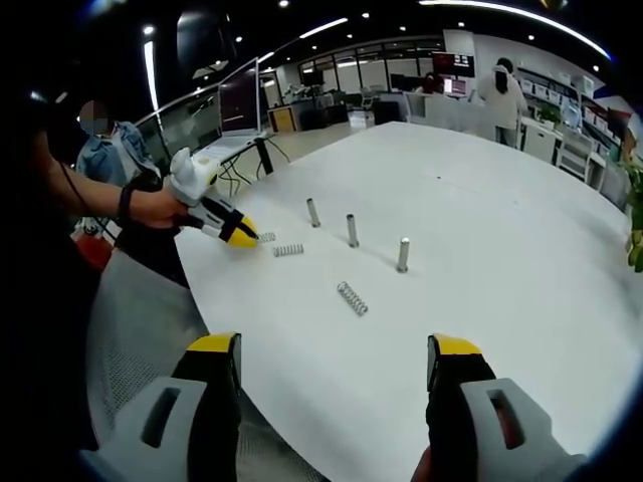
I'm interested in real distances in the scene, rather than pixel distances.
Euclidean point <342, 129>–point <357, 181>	4.2 metres.
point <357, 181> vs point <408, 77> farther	Point <408, 77>.
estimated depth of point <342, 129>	4.0 metres.
